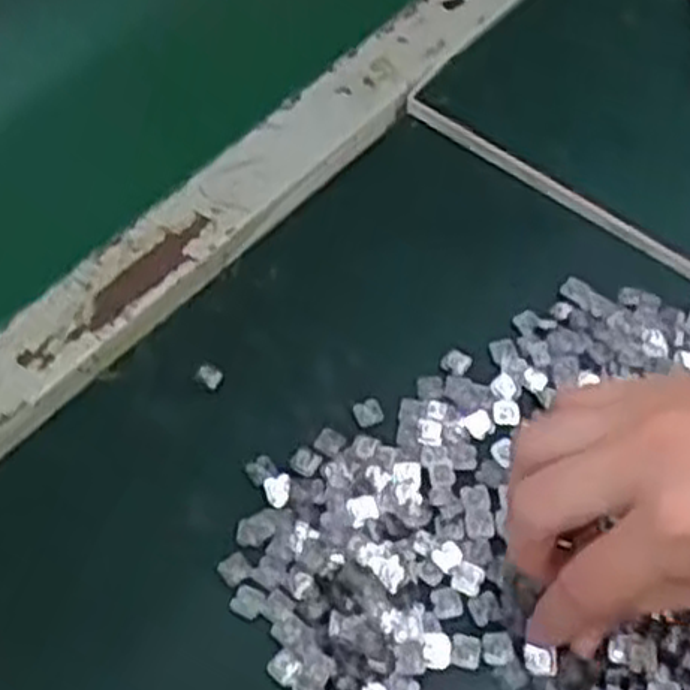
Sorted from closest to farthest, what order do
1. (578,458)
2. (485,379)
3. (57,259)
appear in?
(578,458) → (485,379) → (57,259)

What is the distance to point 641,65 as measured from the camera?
494mm

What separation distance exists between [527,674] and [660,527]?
96mm

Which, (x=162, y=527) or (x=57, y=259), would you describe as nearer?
(x=162, y=527)

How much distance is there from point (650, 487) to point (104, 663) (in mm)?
193

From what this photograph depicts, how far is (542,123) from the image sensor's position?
1.616ft

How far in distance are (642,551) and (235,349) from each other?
0.651ft

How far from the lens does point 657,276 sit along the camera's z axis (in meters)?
0.434

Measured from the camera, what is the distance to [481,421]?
15.93 inches

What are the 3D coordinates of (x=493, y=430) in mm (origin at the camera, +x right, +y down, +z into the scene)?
(55, 32, 402)

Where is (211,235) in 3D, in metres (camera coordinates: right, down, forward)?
(-0.058, -0.047, 0.464)

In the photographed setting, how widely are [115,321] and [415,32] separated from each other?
0.681 ft

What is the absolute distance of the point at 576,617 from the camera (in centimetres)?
32.0

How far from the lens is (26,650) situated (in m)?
0.373

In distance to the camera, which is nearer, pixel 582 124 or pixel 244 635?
pixel 244 635

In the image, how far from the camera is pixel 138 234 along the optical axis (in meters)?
0.466

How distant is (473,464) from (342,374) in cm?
6.5

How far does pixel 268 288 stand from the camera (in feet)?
1.486

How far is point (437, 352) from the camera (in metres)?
0.425

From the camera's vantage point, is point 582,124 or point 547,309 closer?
point 547,309

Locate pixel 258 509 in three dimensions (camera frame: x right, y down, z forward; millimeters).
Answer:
(-32, 60, 396)

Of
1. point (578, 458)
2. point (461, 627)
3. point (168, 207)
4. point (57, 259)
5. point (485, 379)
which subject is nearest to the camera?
point (578, 458)

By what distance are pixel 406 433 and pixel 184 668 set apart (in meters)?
0.114
